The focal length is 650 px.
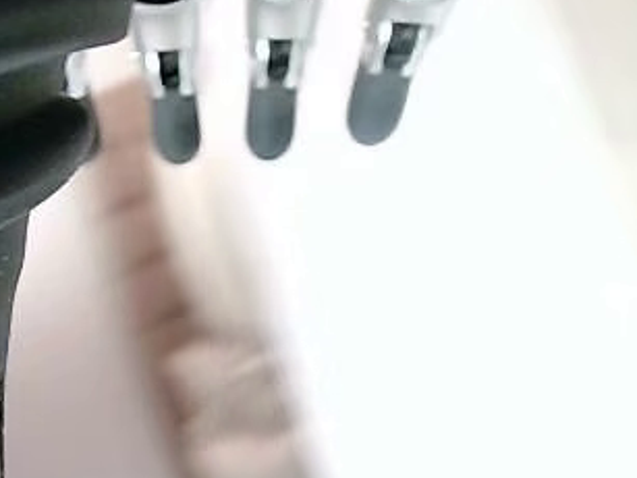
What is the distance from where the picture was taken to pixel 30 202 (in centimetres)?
5.9

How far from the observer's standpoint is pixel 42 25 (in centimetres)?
5.2

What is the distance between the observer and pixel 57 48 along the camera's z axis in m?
0.056

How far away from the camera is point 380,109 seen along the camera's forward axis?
0.189 m

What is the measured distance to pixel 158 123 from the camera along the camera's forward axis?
0.174 meters

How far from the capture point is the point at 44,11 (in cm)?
5.1

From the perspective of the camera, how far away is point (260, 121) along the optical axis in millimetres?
184

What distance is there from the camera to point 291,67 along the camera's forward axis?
17.0 cm
